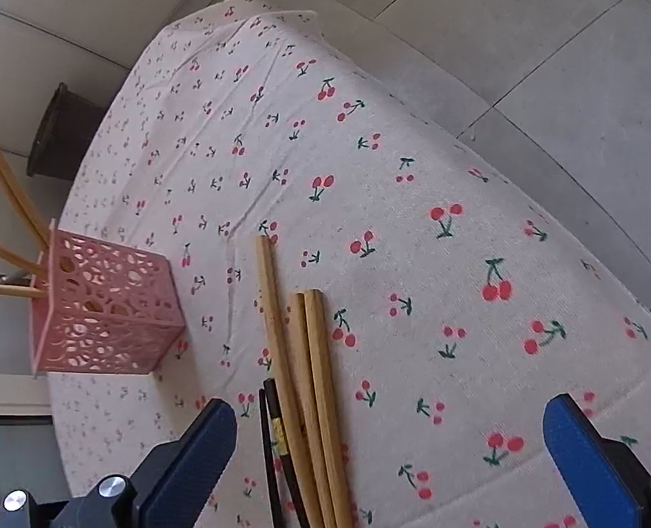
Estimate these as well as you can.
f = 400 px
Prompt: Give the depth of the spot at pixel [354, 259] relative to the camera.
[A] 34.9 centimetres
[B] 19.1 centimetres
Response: B

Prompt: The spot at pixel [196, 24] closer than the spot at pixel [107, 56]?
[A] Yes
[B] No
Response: A

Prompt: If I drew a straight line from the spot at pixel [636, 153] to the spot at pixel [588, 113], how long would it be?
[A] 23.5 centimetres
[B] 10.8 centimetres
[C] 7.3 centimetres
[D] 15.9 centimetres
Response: C

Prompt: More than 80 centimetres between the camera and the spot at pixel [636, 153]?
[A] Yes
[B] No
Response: B

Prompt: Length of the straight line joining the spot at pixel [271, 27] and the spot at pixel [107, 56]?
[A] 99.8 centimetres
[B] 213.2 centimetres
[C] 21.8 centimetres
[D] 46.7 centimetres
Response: A

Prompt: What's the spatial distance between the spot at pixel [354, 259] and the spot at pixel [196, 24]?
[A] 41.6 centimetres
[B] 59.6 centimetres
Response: A

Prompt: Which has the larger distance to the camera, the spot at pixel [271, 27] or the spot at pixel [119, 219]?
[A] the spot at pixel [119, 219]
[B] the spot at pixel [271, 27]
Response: A

